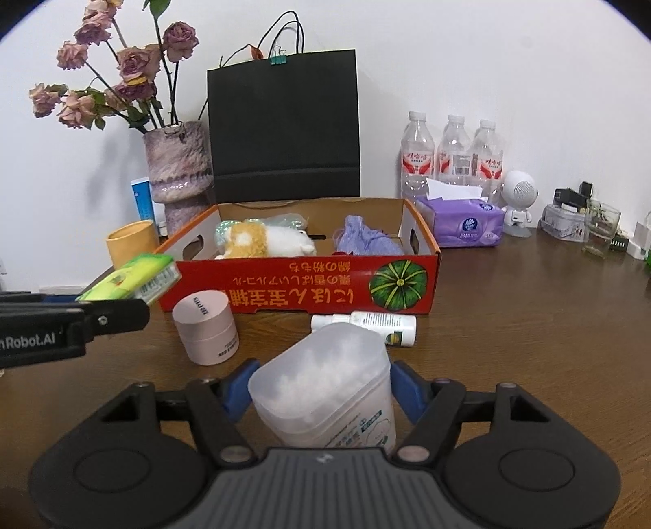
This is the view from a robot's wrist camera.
Please tell me the depth of the box at pixel (301,291) as seen from the camera.
Options: 76.6 cm | 19.8 cm | 48.8 cm | 31.1 cm
31.1 cm
From where this photo was taken, how far away is the spot at pixel (557,370)?
Options: 22.3 cm | 12.1 cm
22.3 cm
Is the spot at pixel (413,139) farther from the camera than the spot at pixel (106,305)?
Options: Yes | No
Yes
